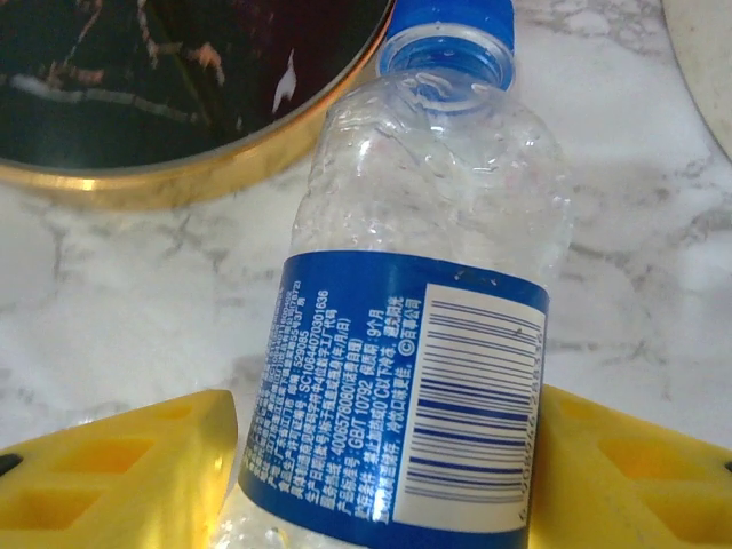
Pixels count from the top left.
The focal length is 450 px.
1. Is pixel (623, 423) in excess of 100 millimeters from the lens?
No
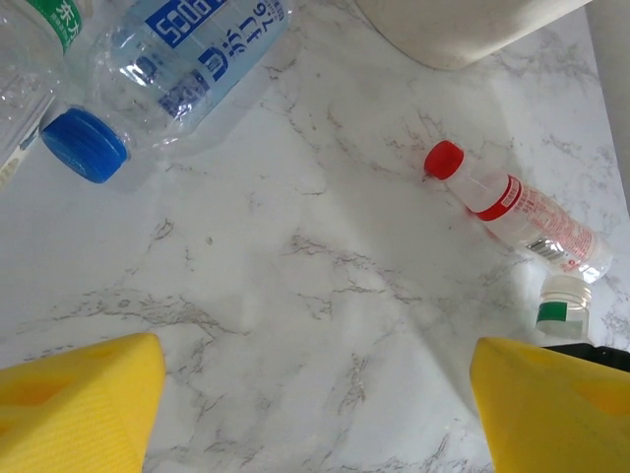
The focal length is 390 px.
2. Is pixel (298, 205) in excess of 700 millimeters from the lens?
No
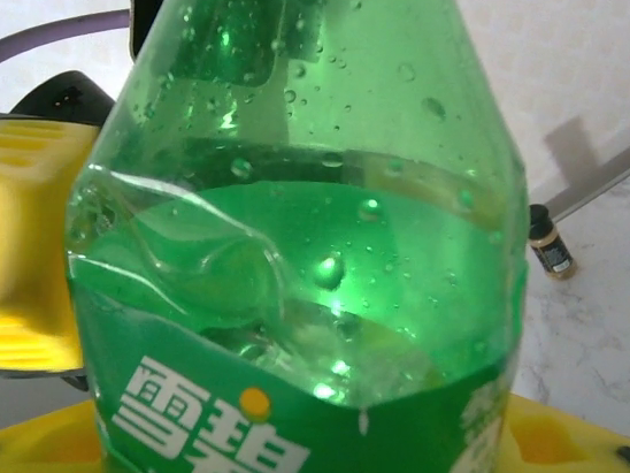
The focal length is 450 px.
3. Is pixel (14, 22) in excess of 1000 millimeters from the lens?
No
